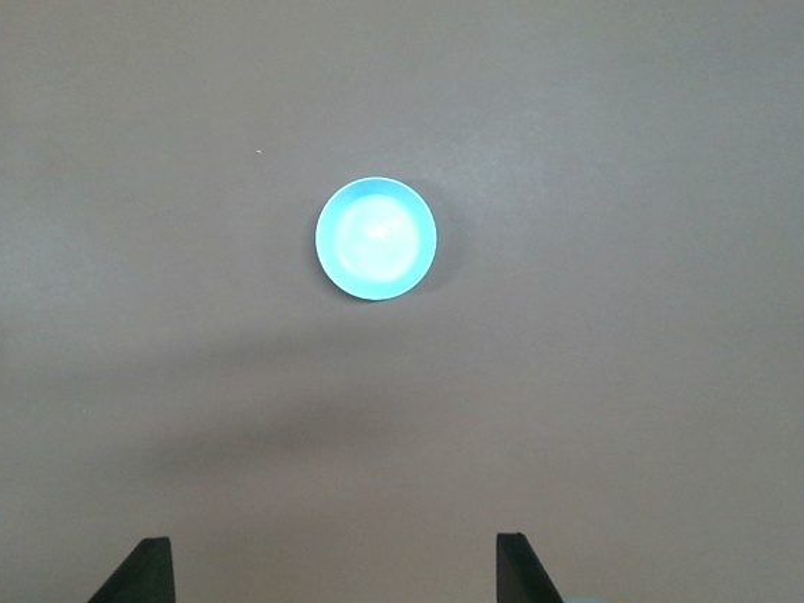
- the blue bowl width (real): 0.125 m
